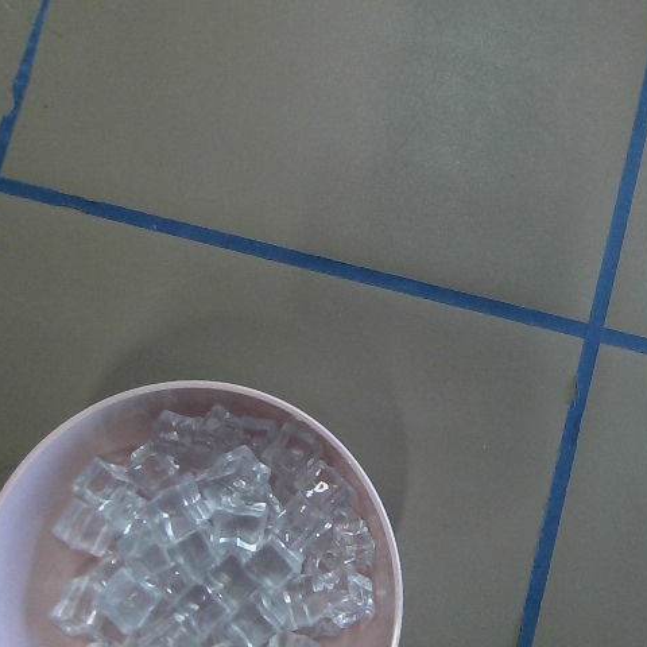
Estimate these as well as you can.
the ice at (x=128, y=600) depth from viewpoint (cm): 31.9
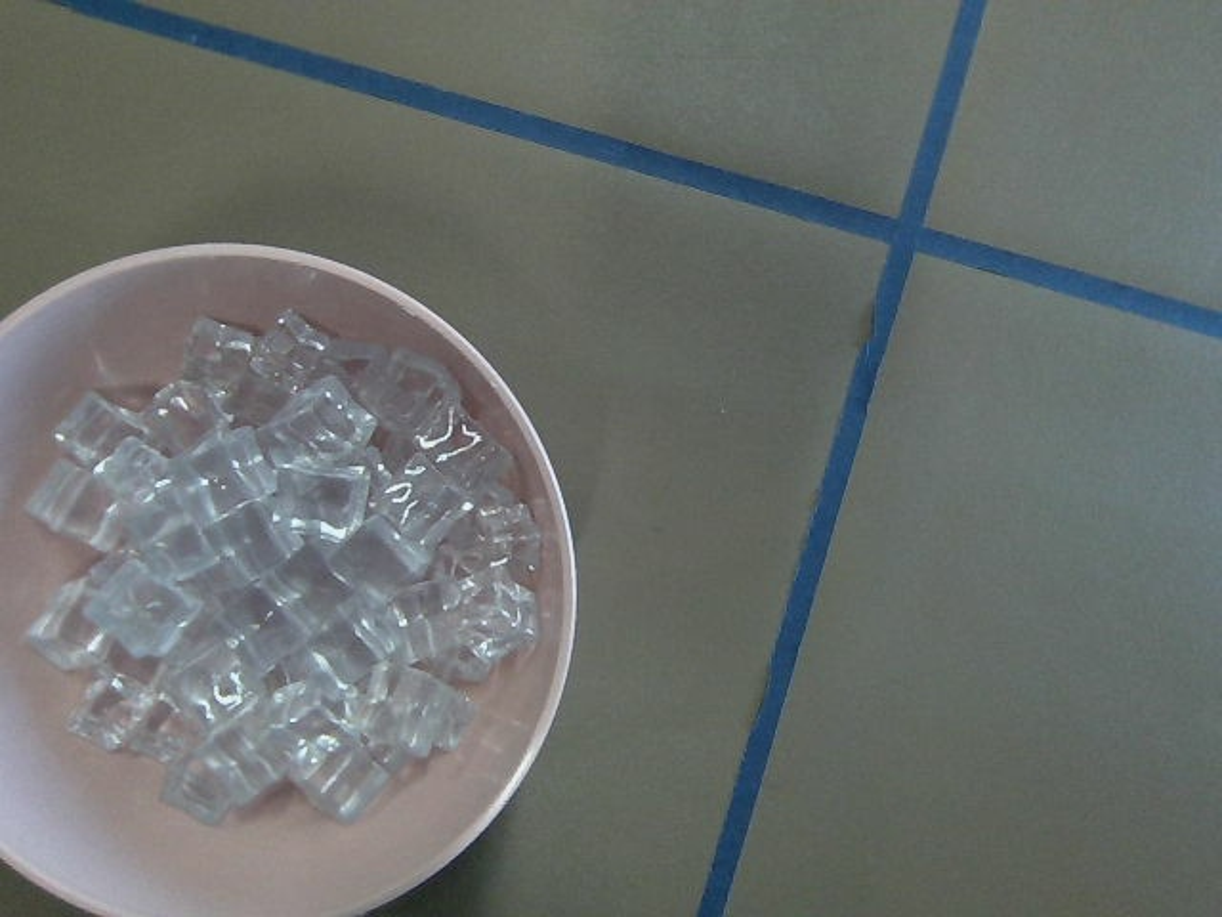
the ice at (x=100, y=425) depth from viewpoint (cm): 29.7
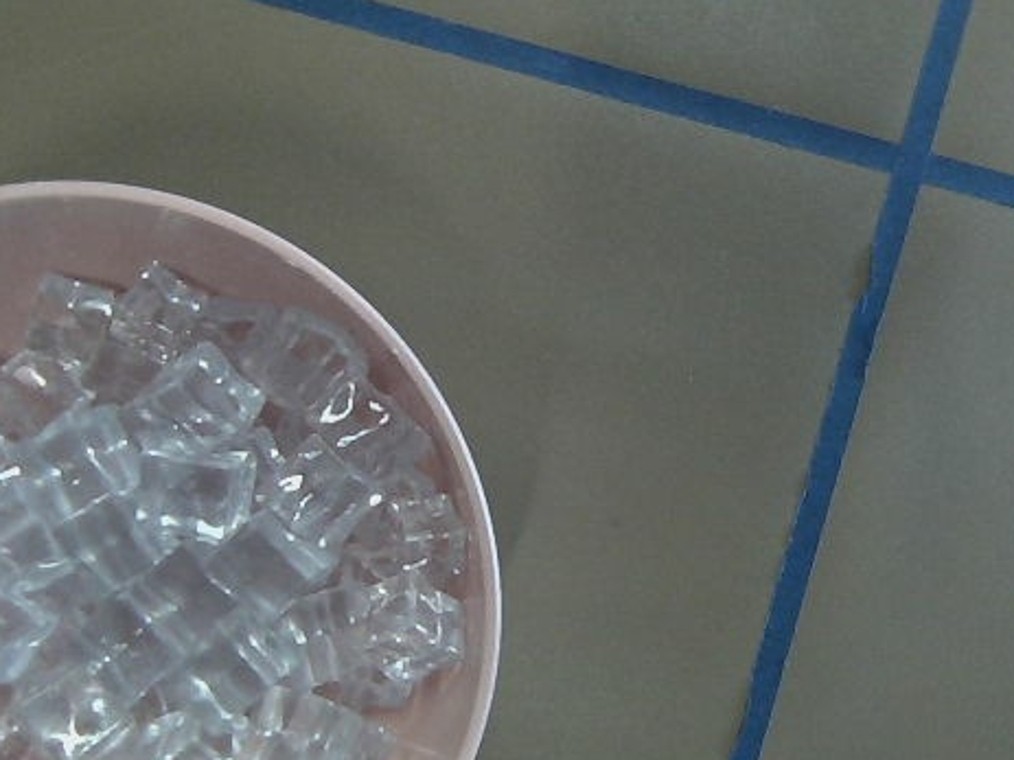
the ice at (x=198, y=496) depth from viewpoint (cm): 27.3
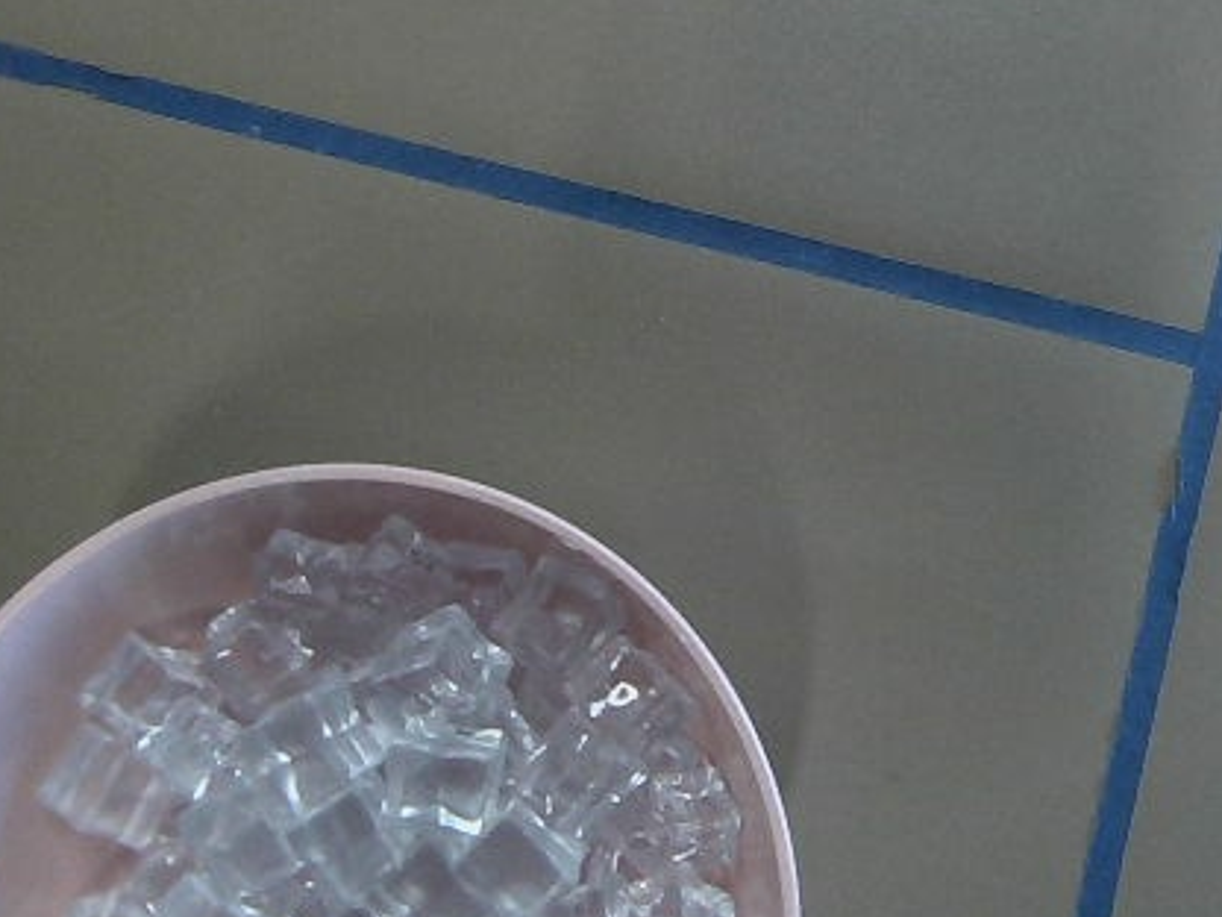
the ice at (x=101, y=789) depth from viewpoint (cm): 33.7
